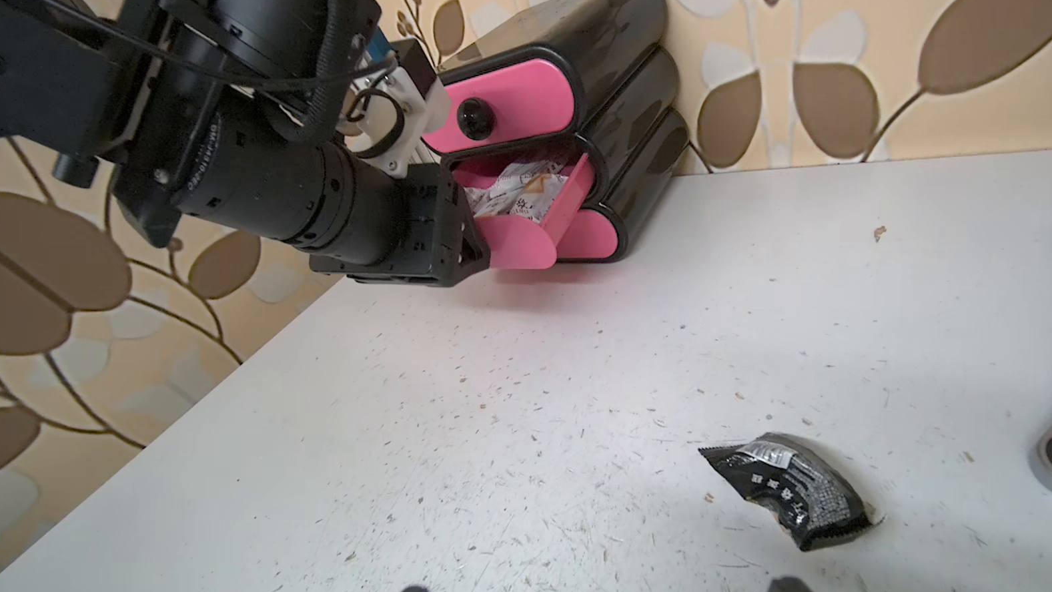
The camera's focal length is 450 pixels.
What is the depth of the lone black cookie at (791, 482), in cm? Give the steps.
Real size ≈ 3.5 cm
Opposite edges: (767, 509), (816, 455)
Size in pixels = √((816 - 767)² + (509 - 455)²) = 73 px
Distance from the camera = focal length · real size / size in pixels = 450 · 3.5 / 73 = 21.6 cm
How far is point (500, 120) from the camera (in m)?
0.39
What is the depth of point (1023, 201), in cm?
33.0
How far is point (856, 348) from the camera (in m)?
0.29
